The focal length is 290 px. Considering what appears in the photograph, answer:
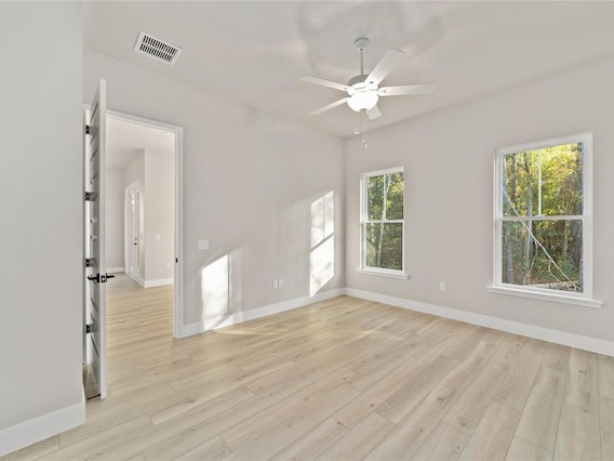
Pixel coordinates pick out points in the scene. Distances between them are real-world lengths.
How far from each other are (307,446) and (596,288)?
3198 mm

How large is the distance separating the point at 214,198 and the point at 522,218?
3.73 meters

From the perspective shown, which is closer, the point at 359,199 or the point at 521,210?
the point at 521,210

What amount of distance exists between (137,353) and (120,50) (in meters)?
2.88

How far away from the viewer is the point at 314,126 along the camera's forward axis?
15.5 feet

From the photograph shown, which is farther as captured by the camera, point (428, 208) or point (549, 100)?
point (428, 208)

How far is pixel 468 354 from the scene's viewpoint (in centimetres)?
283

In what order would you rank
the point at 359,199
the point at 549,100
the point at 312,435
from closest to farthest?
the point at 312,435
the point at 549,100
the point at 359,199

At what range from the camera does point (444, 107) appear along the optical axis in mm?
3937

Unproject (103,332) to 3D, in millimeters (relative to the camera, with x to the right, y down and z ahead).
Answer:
(-1418, 714, 2094)

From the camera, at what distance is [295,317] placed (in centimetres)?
406

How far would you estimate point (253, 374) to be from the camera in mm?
2505

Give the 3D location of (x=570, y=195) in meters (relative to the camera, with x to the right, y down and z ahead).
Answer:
(2.84, -0.38, 3.03)

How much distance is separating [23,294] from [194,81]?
103 inches

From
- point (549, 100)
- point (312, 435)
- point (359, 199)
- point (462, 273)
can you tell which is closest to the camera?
point (312, 435)

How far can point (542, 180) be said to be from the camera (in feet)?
10.6

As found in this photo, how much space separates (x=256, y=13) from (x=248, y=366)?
9.62 feet

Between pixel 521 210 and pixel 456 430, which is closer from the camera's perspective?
pixel 456 430

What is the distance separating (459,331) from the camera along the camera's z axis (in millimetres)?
3434

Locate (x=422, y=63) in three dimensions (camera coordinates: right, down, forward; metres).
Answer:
(1.15, -1.65, 2.85)

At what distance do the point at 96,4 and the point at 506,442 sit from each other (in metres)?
4.00

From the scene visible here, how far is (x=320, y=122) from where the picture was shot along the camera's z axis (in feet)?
15.0

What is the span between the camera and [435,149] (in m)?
4.10
